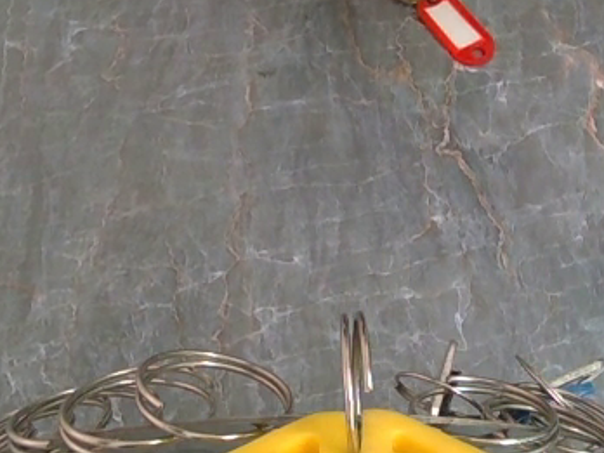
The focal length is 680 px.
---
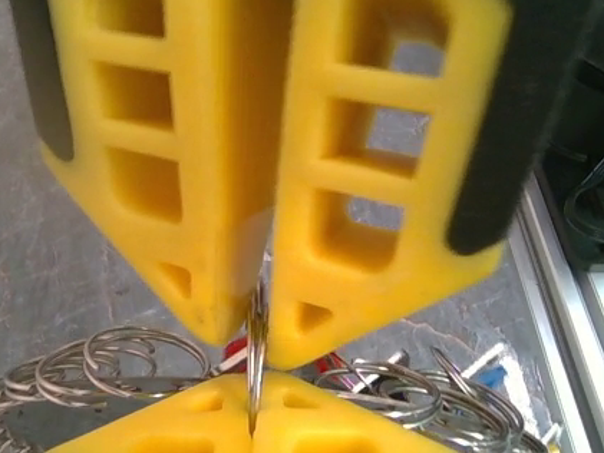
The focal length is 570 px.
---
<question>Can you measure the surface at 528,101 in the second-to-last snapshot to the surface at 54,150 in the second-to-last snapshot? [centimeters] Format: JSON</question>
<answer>{"value_cm": 21.4}</answer>
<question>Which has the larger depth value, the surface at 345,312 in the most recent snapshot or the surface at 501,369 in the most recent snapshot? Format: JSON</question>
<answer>{"value": "surface at 501,369 in the most recent snapshot"}</answer>
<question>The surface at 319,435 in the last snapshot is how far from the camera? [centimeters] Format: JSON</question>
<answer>{"value_cm": 7.4}</answer>
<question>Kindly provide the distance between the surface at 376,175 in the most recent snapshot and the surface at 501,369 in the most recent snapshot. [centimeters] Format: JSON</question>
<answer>{"value_cm": 27.6}</answer>
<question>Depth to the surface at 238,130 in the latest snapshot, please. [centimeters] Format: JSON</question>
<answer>{"value_cm": 6.8}</answer>
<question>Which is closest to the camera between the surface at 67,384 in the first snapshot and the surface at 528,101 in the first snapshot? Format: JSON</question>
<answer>{"value": "surface at 67,384 in the first snapshot"}</answer>
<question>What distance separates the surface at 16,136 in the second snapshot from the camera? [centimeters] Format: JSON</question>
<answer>{"value_cm": 41.0}</answer>
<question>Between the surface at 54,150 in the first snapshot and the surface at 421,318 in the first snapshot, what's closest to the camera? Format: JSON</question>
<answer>{"value": "surface at 421,318 in the first snapshot"}</answer>
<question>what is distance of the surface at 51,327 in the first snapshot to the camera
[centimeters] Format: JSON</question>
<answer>{"value_cm": 27.1}</answer>
